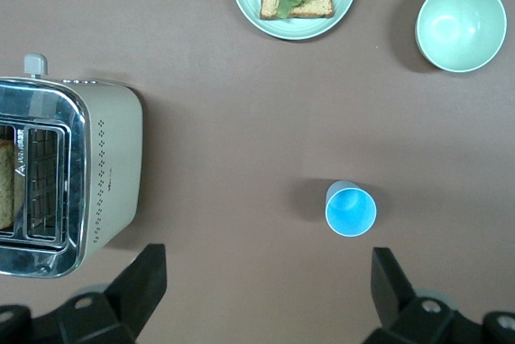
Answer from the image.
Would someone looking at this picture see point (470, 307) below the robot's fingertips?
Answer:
yes
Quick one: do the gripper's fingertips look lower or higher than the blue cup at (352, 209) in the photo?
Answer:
lower
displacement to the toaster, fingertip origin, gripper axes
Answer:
left 25.4 cm, then up 4.0 cm, then forward 25.4 cm
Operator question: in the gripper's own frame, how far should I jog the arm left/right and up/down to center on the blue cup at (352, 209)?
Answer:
right 11.2 cm, then down 10.1 cm
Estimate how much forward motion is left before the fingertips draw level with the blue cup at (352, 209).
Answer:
41.7 cm
